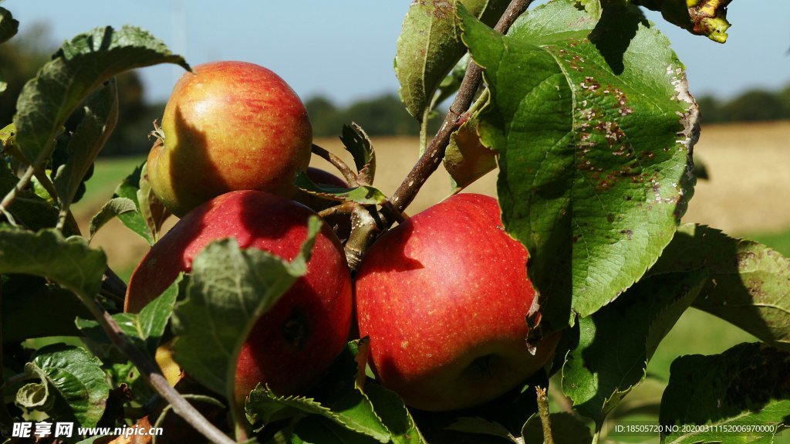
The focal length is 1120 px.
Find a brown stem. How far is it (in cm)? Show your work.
Position in the image: (360, 235)
Edge pixels: (352, 270), (367, 208)
Apparent span = √((367 - 352)² + (270 - 208)²) = 64 px
Actual span ≈ 2.5 cm
Depth = focal length · actual span / apparent span = 1120 · 2.5 / 64 = 43.8 cm
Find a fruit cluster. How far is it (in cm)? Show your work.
Position in the image: (396, 286)
Edge pixels: (160, 134), (526, 377)
Apparent span = √((526 - 160)² + (377 - 134)²) = 439 px
Actual span ≈ 16.3 cm
Depth = focal length · actual span / apparent span = 1120 · 16.3 / 439 = 41.6 cm
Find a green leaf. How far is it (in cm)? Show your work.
Position in the image: (230, 306)
Edge pixels: (186, 371), (312, 217)
Apparent span = √((312 - 186)² + (371 - 217)²) = 199 px
Actual span ≈ 5.8 cm
Depth = focal length · actual span / apparent span = 1120 · 5.8 / 199 = 32.6 cm
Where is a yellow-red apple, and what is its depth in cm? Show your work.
Position in the image: (228, 136)
Edge pixels: (150, 175), (299, 99)
Apparent span = √((299 - 150)² + (175 - 99)²) = 167 px
Actual span ≈ 6.7 cm
Depth = focal length · actual span / apparent span = 1120 · 6.7 / 167 = 44.9 cm
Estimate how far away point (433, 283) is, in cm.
41.2
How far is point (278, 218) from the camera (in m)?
0.407
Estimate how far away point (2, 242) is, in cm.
32.1
